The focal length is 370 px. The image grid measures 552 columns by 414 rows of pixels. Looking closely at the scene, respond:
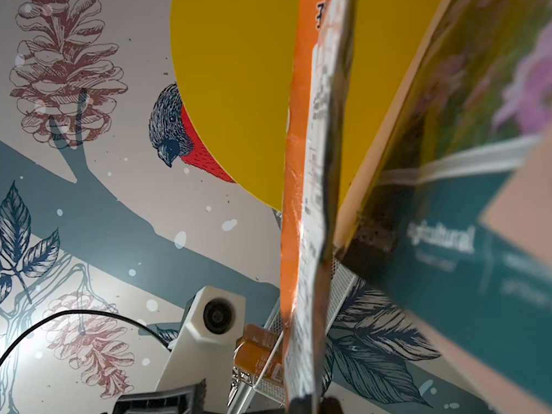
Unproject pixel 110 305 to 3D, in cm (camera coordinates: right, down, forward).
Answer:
(-24.8, 13.9, 58.6)

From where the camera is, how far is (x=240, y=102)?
0.682 feet

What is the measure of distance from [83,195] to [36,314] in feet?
0.596

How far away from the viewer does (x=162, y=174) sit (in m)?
0.568

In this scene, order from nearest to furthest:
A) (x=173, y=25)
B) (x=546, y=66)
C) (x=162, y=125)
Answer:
1. (x=546, y=66)
2. (x=173, y=25)
3. (x=162, y=125)

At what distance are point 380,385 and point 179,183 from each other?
0.430 meters

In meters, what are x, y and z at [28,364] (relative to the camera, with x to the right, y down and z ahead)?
(-0.367, 0.221, 0.593)

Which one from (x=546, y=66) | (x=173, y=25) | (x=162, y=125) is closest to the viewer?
(x=546, y=66)

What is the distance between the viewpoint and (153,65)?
1.817 ft

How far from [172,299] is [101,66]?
335mm

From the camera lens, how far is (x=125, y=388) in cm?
59.3

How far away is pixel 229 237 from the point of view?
57.2 centimetres

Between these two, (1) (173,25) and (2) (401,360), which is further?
(2) (401,360)

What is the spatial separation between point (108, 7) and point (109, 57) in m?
0.063

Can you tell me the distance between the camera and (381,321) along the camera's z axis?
0.569 m

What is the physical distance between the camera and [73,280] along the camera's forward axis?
0.584 metres

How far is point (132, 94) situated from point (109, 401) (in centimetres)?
43.5

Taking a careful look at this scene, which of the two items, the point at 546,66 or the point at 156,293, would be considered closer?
the point at 546,66

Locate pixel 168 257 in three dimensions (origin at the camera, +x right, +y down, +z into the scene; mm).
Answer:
(-160, 71, 578)

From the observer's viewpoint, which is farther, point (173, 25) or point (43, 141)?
point (43, 141)

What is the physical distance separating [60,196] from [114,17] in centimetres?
25.5

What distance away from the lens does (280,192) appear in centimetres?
21.0

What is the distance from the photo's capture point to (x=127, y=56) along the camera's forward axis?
0.554 meters
